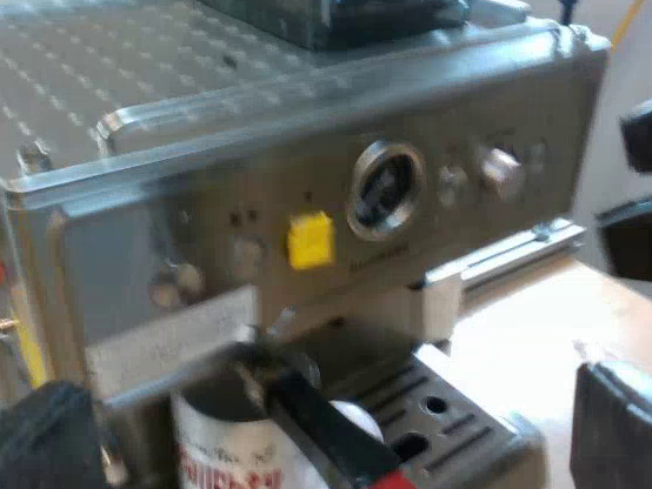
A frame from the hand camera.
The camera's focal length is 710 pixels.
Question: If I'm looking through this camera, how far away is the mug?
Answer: Around 385 mm

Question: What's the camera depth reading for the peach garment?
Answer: Not in view

